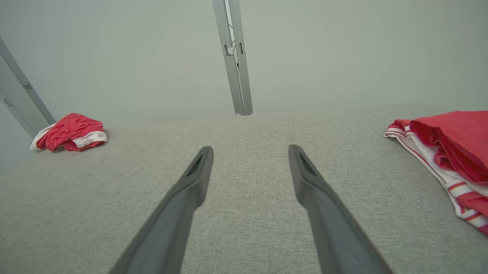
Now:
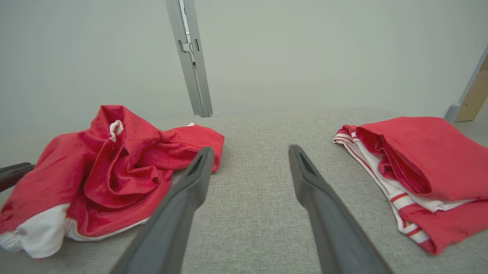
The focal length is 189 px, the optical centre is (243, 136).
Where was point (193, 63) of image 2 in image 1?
[237, 65]
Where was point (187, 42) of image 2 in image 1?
[232, 46]
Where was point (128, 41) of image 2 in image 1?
[179, 47]
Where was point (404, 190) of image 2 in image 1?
[461, 179]
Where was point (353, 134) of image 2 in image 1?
[406, 127]
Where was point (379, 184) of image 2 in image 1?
[435, 174]
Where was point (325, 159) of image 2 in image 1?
[378, 151]
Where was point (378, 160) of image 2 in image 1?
[433, 152]
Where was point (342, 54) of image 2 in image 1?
[388, 50]
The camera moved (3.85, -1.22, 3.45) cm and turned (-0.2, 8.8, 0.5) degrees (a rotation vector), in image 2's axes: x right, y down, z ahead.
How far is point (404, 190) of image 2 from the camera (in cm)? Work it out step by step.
Same point in image 1: (461, 179)
Lens distortion: too large to triangulate
Depth by eye ≈ 19.6 cm
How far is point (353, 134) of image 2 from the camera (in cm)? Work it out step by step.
Same point in image 1: (406, 127)
Lens distortion: small
With the camera's turn undone = (406, 127) rotated by (0.2, -8.8, -0.5) degrees = (361, 126)
Parallax in x = 361 - 353 = 8 px, too small to triangulate
Depth by eye ≈ 26.6 cm
